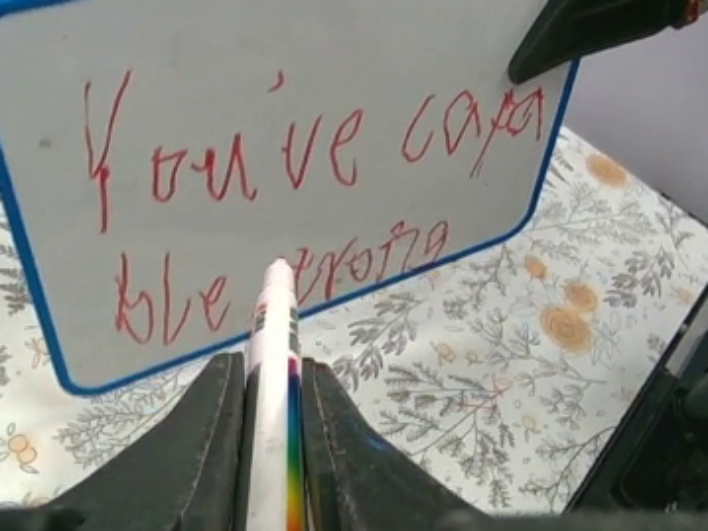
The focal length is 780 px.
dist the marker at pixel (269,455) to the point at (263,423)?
0.4 in

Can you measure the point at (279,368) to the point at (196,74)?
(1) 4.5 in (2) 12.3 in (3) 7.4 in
3

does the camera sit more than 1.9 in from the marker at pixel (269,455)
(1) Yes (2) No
1

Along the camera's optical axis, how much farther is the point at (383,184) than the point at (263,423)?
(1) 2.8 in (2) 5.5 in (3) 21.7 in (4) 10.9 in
4

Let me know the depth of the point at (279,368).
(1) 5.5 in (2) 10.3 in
1

